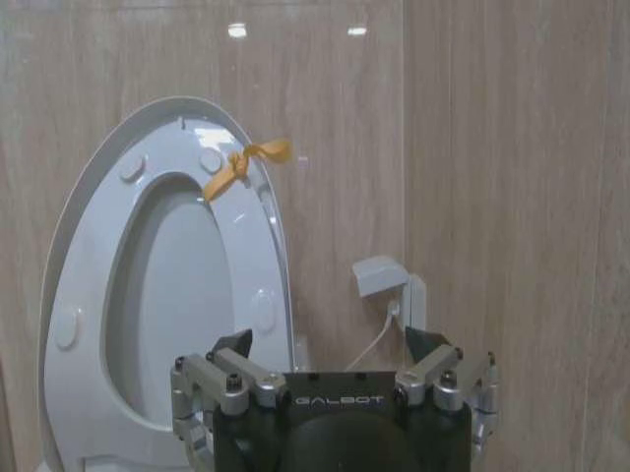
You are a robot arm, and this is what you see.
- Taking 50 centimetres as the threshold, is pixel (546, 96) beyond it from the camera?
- nope
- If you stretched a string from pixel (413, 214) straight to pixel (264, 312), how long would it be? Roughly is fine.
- 40 centimetres
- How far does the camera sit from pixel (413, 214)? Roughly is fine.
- 68 centimetres
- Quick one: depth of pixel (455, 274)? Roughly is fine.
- 51 centimetres
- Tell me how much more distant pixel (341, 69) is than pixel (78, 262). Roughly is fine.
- 25 centimetres
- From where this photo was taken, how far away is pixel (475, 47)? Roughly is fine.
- 45 centimetres
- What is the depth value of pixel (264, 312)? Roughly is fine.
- 43 centimetres
